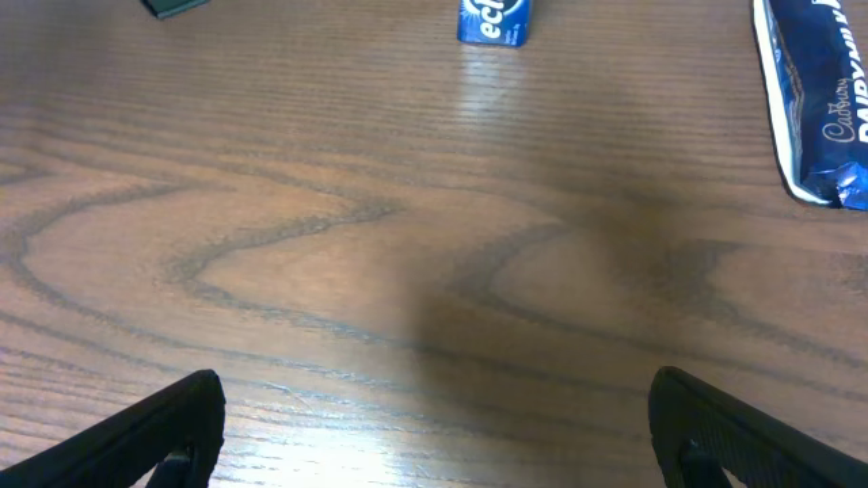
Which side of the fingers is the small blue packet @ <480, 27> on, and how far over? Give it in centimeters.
Maybe 2.6 cm to the right.
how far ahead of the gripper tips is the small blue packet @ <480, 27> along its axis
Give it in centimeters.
19.2 cm or so.
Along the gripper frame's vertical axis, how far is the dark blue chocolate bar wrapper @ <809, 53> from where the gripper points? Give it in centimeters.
Offset is 6.7 cm up.
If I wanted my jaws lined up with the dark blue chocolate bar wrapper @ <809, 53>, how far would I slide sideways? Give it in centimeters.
Should be 18.3 cm to the right.
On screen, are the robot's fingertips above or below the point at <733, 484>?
In the 2D image, the robot's fingertips are above the point at <733, 484>.
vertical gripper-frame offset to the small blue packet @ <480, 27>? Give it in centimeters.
7.8 cm up in the tool frame.
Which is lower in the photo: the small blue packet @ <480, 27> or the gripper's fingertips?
The gripper's fingertips are lower in the photo.
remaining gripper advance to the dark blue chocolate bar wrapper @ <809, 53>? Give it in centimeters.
Estimated 16.1 cm.
